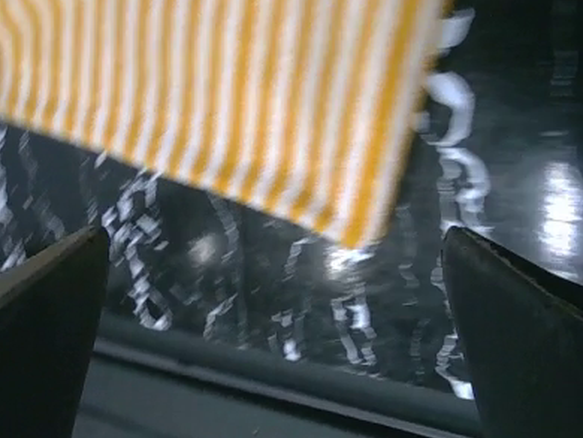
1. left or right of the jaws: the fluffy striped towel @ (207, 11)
Left
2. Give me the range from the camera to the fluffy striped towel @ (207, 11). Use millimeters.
302 millimeters
